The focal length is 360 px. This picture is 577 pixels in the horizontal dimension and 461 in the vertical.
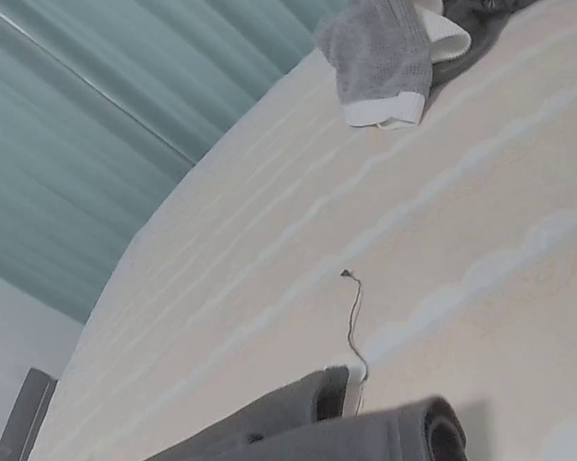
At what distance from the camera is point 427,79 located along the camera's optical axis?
268mm

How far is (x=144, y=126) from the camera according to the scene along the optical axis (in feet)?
5.525

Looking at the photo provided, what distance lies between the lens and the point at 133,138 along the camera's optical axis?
67.77 inches

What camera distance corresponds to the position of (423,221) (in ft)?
0.601

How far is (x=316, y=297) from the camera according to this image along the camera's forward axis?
0.692ft

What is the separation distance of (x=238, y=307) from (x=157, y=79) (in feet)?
5.132

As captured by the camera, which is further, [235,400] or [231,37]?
[231,37]

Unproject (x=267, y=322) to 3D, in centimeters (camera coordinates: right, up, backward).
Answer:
(-1.5, -6.1, -23.7)

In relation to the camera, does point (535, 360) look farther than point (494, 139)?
No

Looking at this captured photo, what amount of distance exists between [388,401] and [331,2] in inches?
62.03

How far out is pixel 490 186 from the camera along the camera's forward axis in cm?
16.3

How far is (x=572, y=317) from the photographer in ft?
0.304

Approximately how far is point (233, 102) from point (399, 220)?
1.559 m

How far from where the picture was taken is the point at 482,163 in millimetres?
179

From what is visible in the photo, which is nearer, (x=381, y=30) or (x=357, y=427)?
(x=357, y=427)

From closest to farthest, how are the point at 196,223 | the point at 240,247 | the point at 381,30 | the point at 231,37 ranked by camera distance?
the point at 381,30 < the point at 240,247 < the point at 196,223 < the point at 231,37

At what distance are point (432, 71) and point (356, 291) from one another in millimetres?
196

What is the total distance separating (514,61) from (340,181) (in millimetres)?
160

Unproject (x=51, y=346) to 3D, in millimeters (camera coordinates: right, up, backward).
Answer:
(-1685, -700, -2218)

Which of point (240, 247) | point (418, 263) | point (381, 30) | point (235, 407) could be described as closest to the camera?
point (418, 263)

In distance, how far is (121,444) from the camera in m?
0.315

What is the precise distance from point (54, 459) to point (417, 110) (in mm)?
810

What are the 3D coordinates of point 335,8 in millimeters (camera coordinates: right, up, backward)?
(156, 887, -1365)
